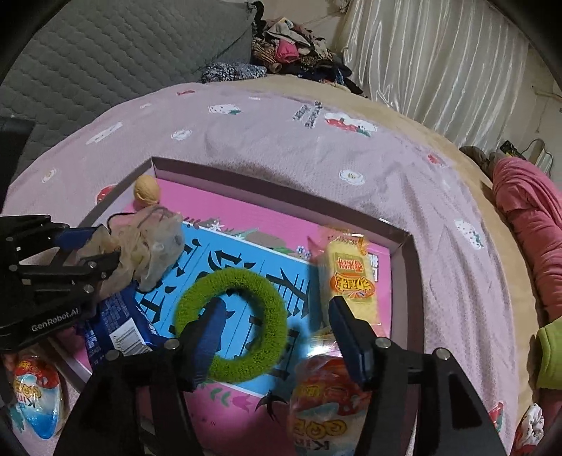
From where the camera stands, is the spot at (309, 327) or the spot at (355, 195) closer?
spot at (309, 327)
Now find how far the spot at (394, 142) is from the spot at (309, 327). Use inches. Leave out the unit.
20.0
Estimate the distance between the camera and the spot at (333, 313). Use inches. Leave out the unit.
4.3
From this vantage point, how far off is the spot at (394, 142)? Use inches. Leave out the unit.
17.4
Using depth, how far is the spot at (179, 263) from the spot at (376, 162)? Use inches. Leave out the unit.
13.1
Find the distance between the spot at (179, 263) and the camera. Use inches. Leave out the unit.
6.5
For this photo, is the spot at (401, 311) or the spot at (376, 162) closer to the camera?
spot at (401, 311)
